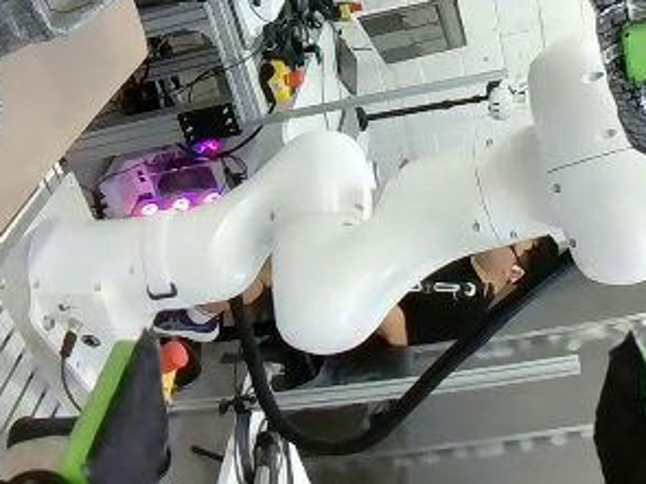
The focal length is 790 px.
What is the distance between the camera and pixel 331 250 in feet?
2.594

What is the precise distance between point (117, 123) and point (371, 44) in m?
1.251

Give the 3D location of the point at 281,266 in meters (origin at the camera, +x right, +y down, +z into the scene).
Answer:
(-0.043, 0.025, 0.818)

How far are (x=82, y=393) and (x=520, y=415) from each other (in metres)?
3.212

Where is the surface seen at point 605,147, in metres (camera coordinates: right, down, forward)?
(0.236, -0.076, 0.632)

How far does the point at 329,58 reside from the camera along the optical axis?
8.540ft

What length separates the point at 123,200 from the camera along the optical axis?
2646 mm

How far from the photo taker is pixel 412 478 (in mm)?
3728

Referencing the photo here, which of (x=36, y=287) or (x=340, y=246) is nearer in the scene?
(x=340, y=246)

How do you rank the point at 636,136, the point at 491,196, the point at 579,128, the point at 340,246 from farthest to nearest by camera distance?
the point at 340,246 → the point at 491,196 → the point at 579,128 → the point at 636,136

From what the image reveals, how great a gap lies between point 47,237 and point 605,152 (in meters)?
0.625

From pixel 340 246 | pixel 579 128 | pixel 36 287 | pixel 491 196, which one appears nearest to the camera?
pixel 579 128

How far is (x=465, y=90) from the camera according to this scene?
3324 mm

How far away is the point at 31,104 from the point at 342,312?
361 millimetres

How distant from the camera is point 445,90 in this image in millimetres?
3296

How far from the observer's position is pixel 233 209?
860mm

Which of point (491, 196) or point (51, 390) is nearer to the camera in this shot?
point (491, 196)

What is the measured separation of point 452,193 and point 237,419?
595 mm

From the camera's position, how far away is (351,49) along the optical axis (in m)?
2.982

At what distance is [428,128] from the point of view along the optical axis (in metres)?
3.509

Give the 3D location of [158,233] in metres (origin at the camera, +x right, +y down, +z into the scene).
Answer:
(-0.181, -0.008, 0.867)

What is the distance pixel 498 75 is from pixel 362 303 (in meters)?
2.344

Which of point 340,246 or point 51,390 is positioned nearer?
point 340,246
